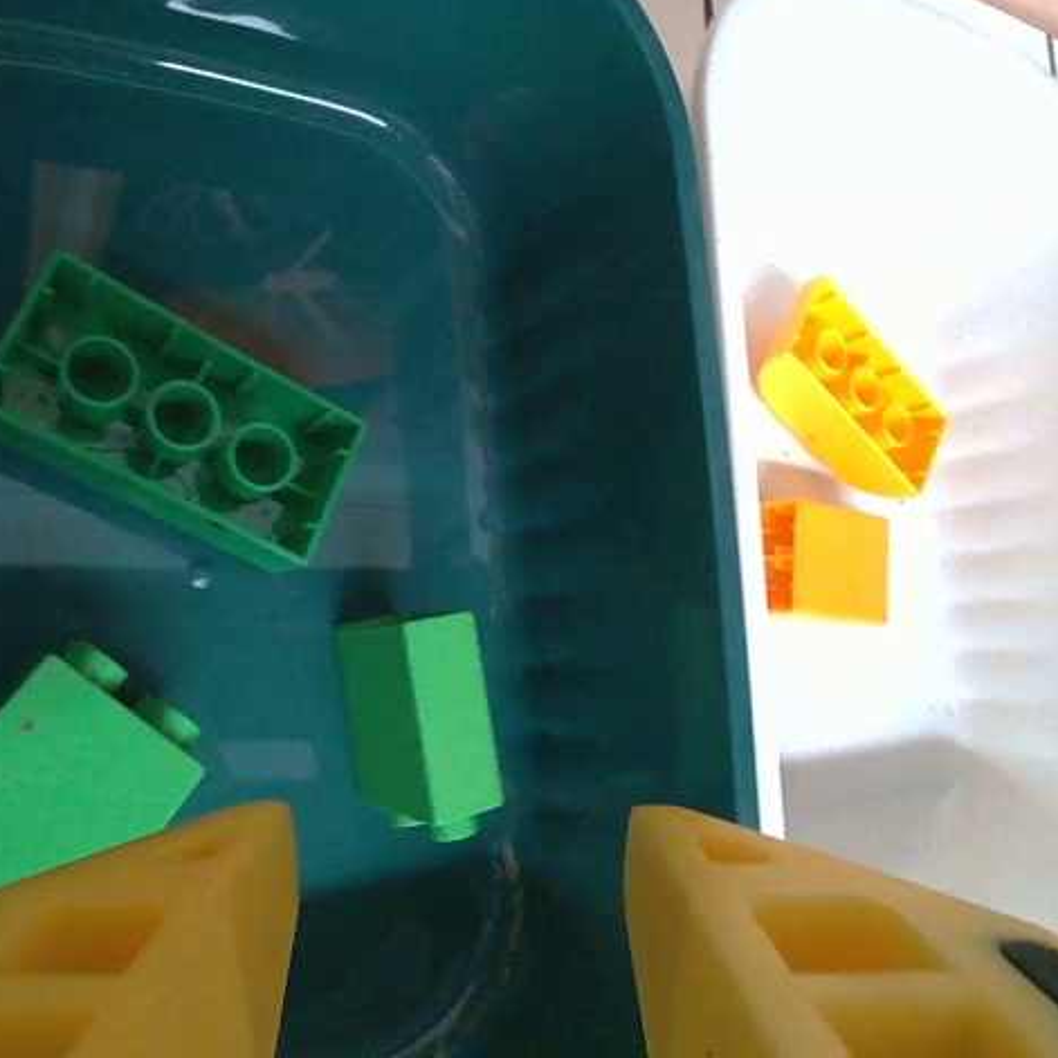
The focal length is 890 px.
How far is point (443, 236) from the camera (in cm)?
21.2
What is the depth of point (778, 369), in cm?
24.3
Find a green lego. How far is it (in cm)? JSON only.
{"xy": [99, 385], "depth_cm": 16.2}
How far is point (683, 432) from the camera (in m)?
0.169
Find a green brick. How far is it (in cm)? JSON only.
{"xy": [64, 778], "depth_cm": 13.6}
